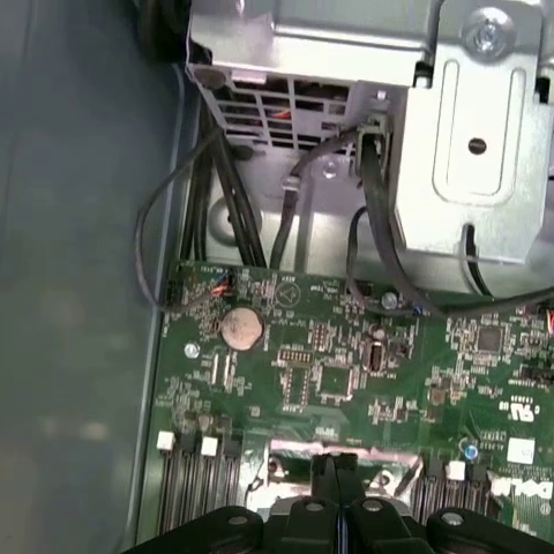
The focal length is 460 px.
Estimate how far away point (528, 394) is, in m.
0.228
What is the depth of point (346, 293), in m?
0.228
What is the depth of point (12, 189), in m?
0.108
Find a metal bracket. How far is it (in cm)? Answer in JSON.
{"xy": [472, 133], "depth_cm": 14.6}
